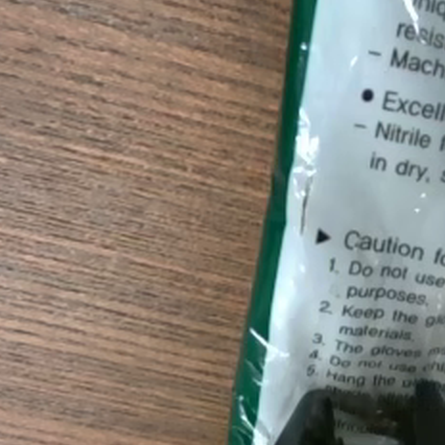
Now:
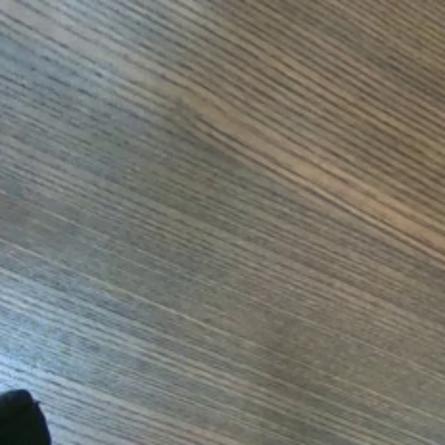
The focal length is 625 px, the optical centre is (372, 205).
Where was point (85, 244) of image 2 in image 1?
out of view
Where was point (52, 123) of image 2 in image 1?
out of view
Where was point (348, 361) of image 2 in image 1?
out of view
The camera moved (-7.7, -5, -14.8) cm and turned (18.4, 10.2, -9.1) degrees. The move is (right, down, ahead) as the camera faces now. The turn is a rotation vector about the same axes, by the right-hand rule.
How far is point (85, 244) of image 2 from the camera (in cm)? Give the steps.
Match in image 1: out of view, so can't triangulate
Estimated depth: about 20.4 cm
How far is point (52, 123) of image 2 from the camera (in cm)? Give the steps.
Match in image 1: out of view, so can't triangulate
Estimated depth: about 20.0 cm
